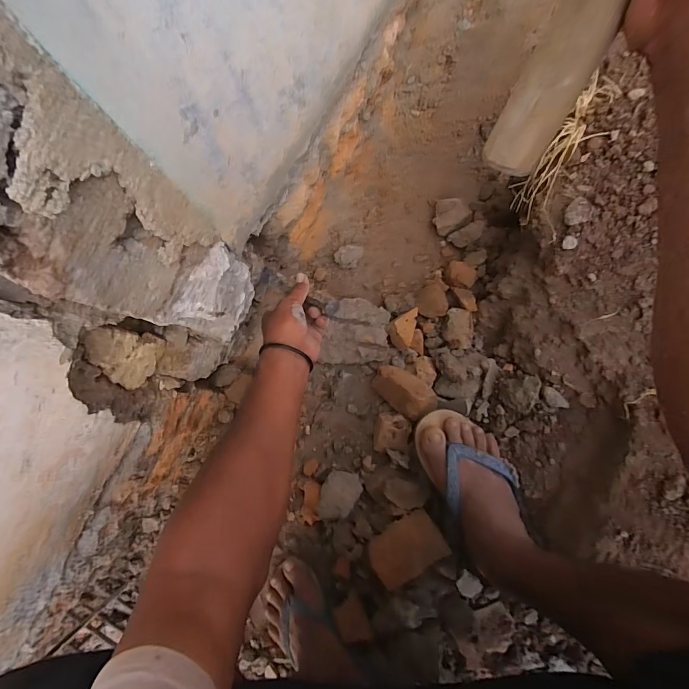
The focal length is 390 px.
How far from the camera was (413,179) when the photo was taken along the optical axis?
762 mm

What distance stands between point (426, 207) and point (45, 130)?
2.223ft

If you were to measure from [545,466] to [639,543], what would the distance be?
132mm

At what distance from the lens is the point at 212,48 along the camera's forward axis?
0.293 meters

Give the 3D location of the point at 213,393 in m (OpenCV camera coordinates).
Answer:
(-0.230, 0.086, 0.668)

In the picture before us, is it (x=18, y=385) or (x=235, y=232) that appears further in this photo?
(x=235, y=232)

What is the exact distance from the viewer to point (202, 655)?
26.3cm

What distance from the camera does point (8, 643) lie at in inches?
17.67

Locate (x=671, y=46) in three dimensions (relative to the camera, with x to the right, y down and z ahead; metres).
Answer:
(0.135, -0.124, 0.169)

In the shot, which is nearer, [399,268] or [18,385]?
[18,385]

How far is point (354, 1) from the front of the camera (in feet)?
1.520

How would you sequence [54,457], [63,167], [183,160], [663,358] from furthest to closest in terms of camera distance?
[54,457]
[183,160]
[663,358]
[63,167]

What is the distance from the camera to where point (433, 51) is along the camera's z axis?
0.790 m

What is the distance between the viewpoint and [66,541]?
0.470 metres

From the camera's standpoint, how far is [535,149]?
0.223 meters

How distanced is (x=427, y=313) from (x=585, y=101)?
359 millimetres

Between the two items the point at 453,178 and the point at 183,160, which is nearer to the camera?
the point at 183,160

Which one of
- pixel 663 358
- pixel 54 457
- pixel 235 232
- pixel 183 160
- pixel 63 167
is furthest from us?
pixel 235 232

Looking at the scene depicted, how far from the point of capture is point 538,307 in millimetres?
584

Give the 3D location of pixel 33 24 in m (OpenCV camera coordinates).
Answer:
(-0.150, -0.154, 0.179)

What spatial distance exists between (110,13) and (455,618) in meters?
0.738

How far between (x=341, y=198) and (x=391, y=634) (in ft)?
2.428

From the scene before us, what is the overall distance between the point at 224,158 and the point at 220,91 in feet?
0.200
